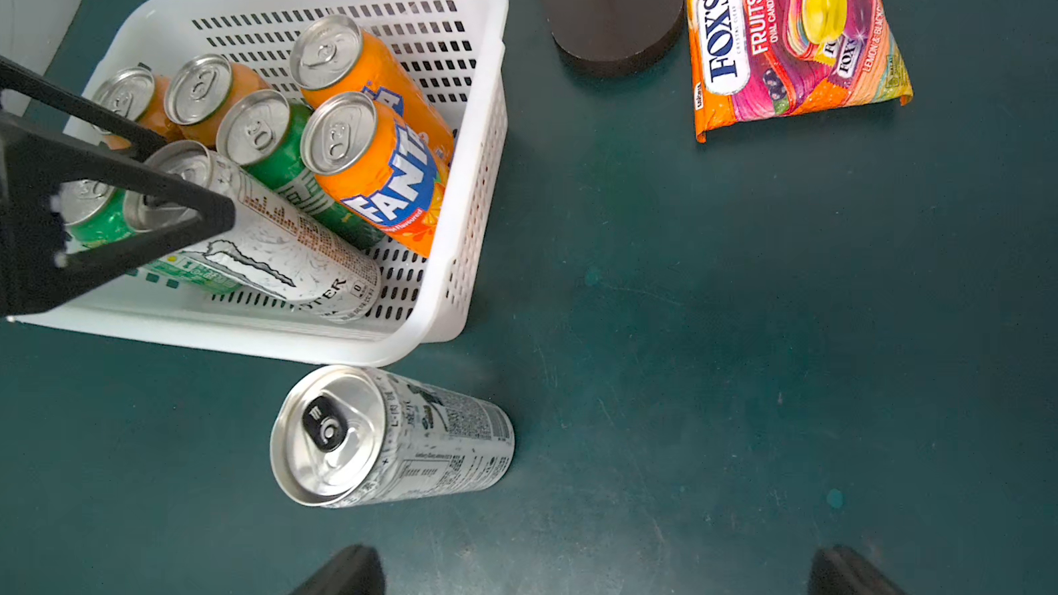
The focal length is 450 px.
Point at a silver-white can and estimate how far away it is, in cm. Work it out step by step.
Pixel: (375, 437)
Endpoints: (383, 370), (398, 499)
Span in the image = sqrt((398 - 383)^2 + (499 - 370)^2) = 130 px
Real span: about 5.8 cm
Distance = focal length * real span / span in the image = 450 * 5.8 / 130 = 20.1 cm
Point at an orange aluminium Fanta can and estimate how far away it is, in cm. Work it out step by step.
Pixel: (375, 165)
Endpoints: (353, 210), (409, 127)
Span in the image = sqrt((409 - 353)^2 + (210 - 127)^2) = 100 px
Real span: about 6.1 cm
Distance = focal length * real span / span in the image = 450 * 6.1 / 100 = 27.4 cm
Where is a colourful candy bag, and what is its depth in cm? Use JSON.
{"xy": [794, 48], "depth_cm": 33.7}
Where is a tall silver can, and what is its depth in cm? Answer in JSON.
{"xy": [282, 254], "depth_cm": 28.7}
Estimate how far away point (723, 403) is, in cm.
30.6
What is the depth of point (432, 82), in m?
0.385
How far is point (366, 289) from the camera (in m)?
0.361
